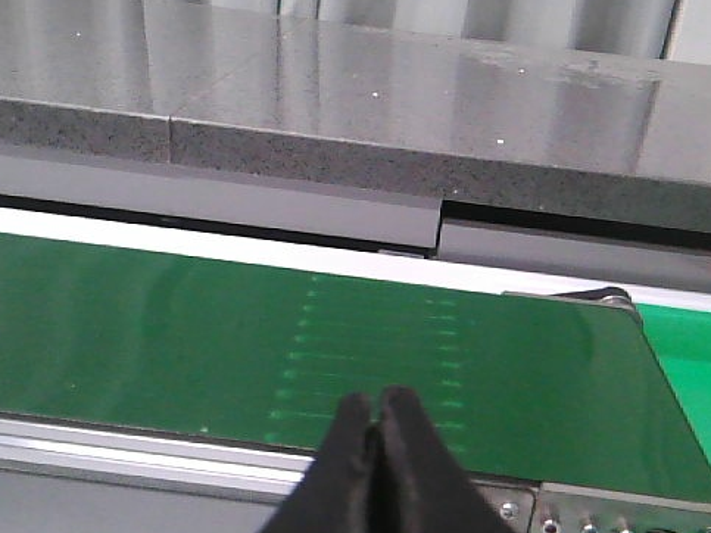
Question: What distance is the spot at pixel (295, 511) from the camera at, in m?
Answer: The spot at pixel (295, 511) sits about 0.079 meters away.

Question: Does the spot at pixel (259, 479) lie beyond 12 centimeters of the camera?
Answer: Yes.

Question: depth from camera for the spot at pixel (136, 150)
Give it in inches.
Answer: Roughly 22.9 inches from the viewpoint.

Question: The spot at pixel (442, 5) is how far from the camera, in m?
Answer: 1.086 meters.

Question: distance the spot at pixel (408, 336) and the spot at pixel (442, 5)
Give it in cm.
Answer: The distance is about 84.6 centimeters.

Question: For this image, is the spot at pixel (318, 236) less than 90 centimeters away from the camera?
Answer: Yes.

